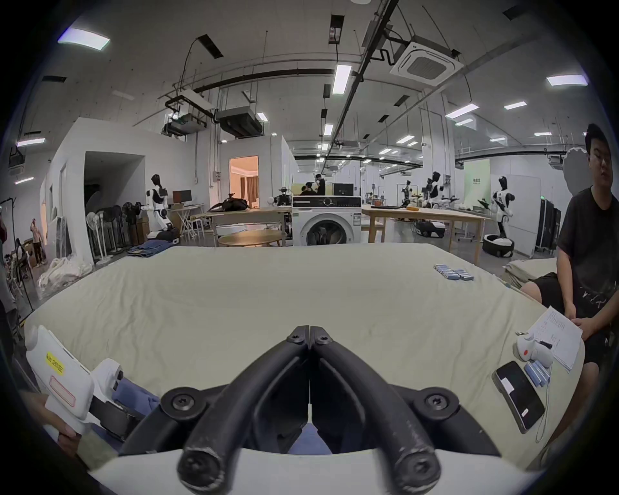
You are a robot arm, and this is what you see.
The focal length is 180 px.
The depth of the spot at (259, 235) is 2.0 m.
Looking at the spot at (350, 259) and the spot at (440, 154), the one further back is the spot at (440, 154).
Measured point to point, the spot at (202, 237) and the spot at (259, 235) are 2.9 m apart.
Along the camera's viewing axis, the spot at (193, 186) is 5.2 m out.
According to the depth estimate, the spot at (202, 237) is 4.0 m from the camera.
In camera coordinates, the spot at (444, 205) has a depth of 3.5 m.
